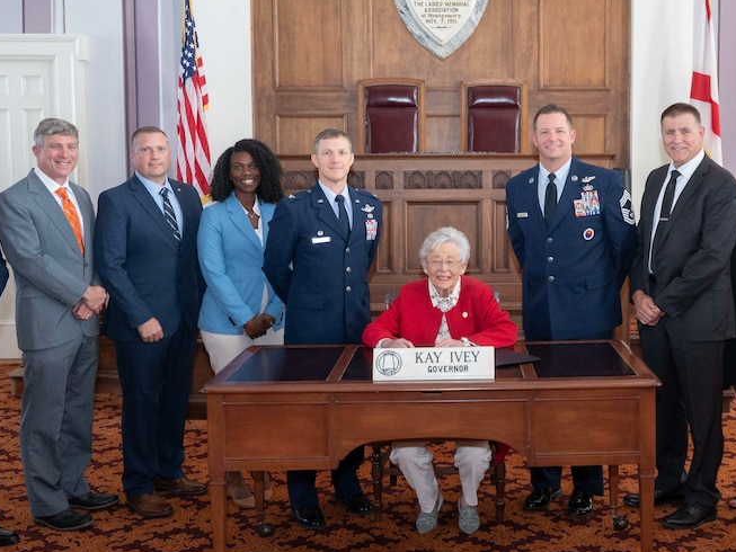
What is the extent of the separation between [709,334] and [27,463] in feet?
8.61

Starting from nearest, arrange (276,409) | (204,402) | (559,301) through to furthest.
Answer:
(276,409) → (559,301) → (204,402)

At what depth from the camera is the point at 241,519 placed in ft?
12.1

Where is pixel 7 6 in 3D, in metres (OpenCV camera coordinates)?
(-2.66, -2.01, 7.03)

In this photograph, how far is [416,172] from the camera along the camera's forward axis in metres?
5.84

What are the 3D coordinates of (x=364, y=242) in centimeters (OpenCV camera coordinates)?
(-1, -13, 356)

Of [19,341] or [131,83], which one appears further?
[131,83]

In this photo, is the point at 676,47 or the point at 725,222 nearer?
the point at 725,222

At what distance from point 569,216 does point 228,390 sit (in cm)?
151

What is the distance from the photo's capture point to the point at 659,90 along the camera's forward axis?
258 inches

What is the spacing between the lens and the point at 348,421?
278 centimetres

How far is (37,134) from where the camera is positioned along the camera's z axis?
11.7 feet

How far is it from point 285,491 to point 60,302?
1242 mm

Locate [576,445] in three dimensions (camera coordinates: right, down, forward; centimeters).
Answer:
(64, 52, 271)

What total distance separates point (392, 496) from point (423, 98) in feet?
12.3

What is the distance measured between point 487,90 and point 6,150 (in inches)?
145

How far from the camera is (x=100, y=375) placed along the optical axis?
18.9 ft

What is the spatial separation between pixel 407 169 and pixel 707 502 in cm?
313

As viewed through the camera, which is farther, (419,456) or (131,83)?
(131,83)

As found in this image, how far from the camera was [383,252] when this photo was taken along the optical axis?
5852 mm

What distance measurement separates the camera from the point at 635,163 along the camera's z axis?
661 cm

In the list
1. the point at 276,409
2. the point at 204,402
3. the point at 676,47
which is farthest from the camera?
the point at 676,47

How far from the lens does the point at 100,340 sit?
5.87 metres
